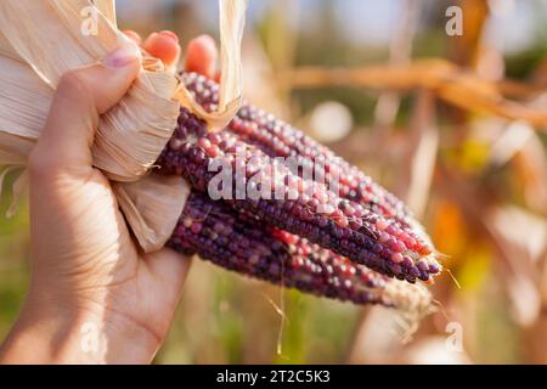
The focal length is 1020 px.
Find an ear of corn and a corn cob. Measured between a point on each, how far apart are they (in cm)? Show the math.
Ear of corn: at (282, 255), depth ≈ 46.2 cm
Corn cob: at (299, 210), depth ≈ 42.7 cm
Gap across the image ≈ 2.2 cm
Depth gap = 46.2 - 42.7 = 3.5 cm
Distance = sqrt(gap across the image^2 + depth gap^2) = sqrt(2.2^2 + 3.5^2) = 4.1 cm
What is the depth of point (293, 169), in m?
0.451
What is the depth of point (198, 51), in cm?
48.8
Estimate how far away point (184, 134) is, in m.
0.451
